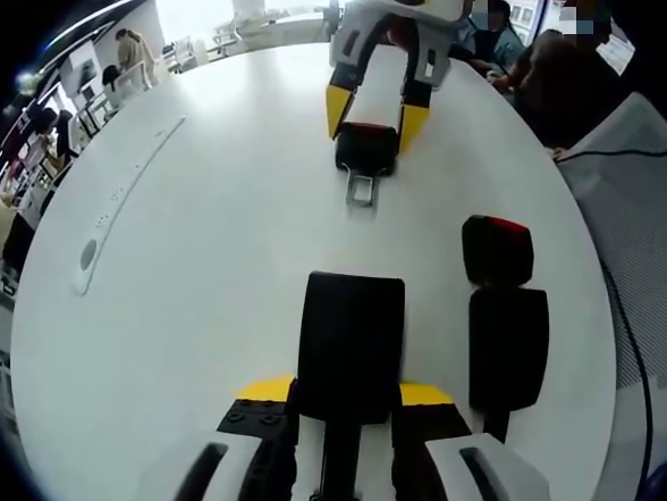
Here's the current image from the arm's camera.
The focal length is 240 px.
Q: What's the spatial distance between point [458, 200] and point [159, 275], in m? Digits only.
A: 0.247
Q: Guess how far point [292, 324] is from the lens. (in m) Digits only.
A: 0.134
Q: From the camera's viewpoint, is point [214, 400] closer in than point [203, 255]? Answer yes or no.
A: Yes.
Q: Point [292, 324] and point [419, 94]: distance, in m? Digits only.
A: 0.195
